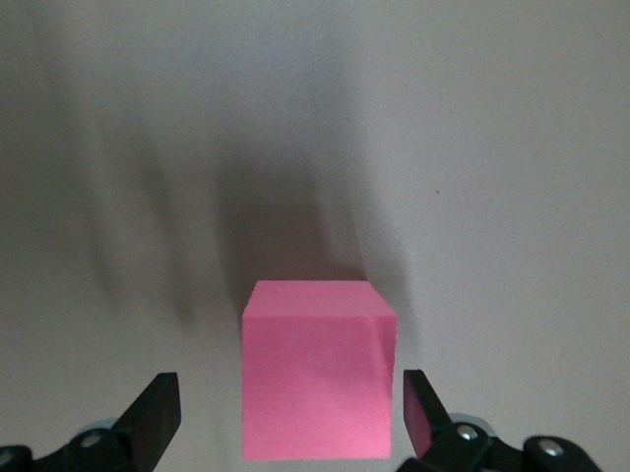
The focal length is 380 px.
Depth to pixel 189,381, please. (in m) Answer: 0.203
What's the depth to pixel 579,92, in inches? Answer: 7.8
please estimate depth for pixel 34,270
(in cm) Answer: 19.3
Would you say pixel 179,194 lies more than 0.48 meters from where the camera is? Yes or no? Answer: No.
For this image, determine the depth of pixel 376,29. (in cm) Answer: 18.9
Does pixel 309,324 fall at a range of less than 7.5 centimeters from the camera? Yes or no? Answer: No.
